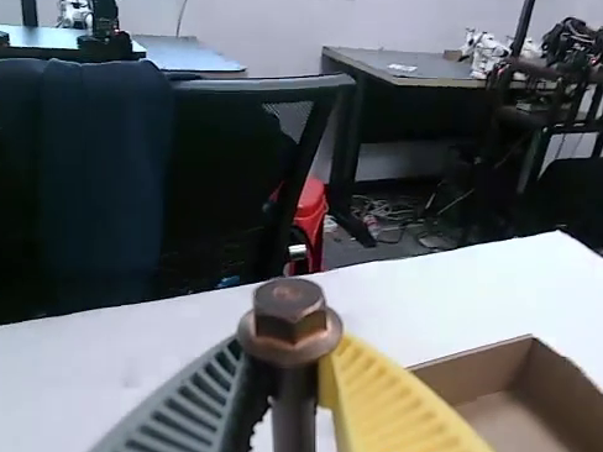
Tell me which of the surface at column 578, row 38 and the surface at column 336, row 382 is more distant from the lens.
the surface at column 578, row 38
Depth to the surface at column 156, row 241, please.
0.63 meters
The surface at column 476, row 29 or the surface at column 531, row 166, which one's closer?
the surface at column 531, row 166
distance from camera to the surface at column 387, row 220?
2.44 meters
Would the surface at column 9, row 145 be more than 1 meter from the camera in this shot?
no
